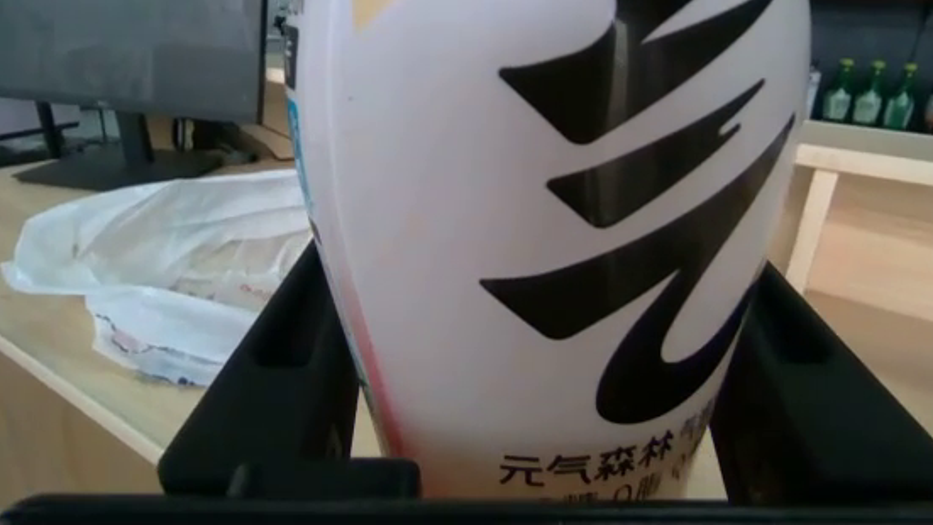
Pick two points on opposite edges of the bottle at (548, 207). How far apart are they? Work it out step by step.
Physical span ≈ 5.9 cm
Edge pixels: (307, 207), (778, 207)
Span in pixels = 778 − 307 = 471 px
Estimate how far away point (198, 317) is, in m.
0.433
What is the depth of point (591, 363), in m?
0.068
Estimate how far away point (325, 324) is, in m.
0.089
